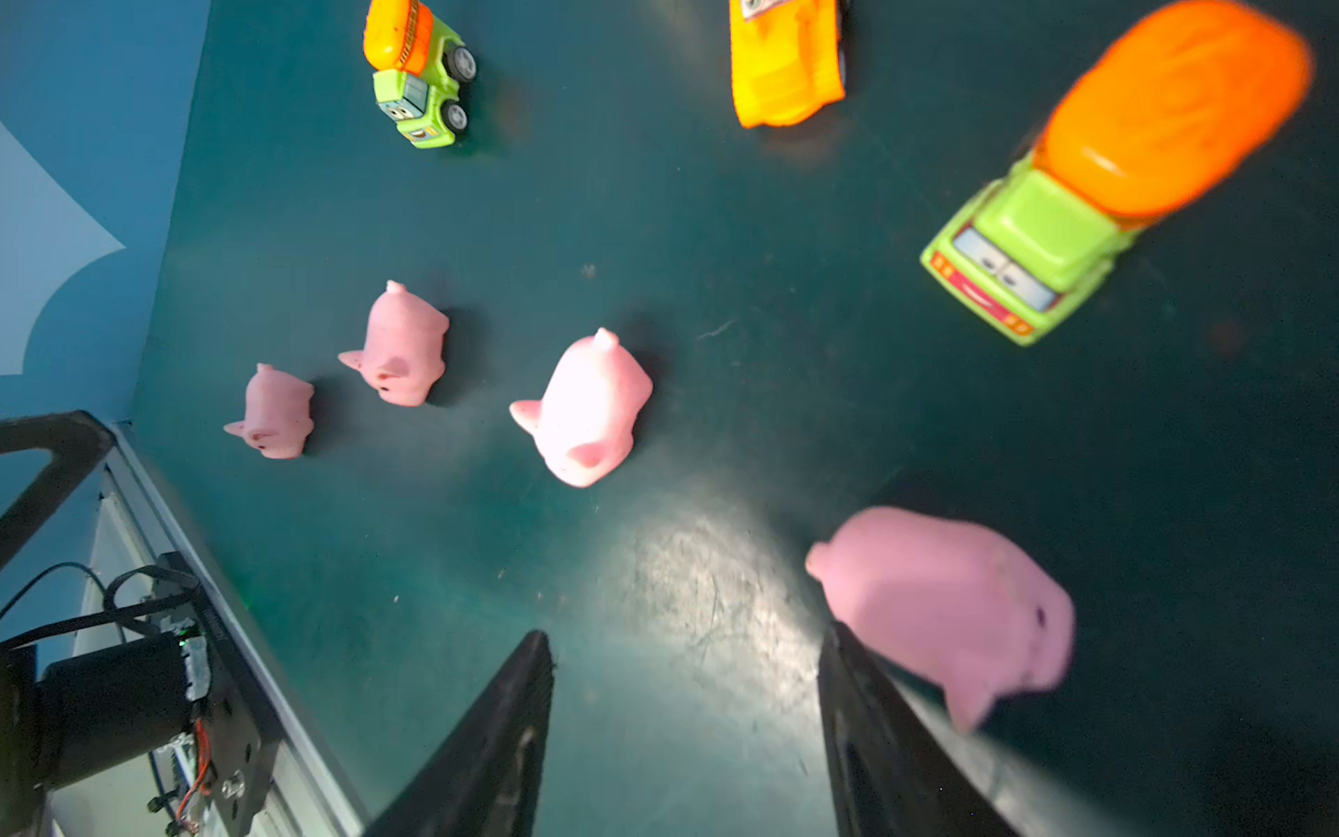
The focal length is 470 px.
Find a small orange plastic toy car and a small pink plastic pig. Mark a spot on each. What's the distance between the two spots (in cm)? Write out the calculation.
Small orange plastic toy car: pixel (788, 65), depth ≈ 12.4 cm
Small pink plastic pig: pixel (936, 591), depth ≈ 9.3 cm
Gap in the image plane ≈ 11.9 cm
Depth gap = 12.4 - 9.3 = 3.1 cm
Distance = sqrt(gap in the image plane^2 + depth gap^2) = sqrt(11.9^2 + 3.1^2) = 12.3 cm
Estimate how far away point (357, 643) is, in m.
0.23
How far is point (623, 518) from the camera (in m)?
0.16
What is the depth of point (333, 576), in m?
0.25
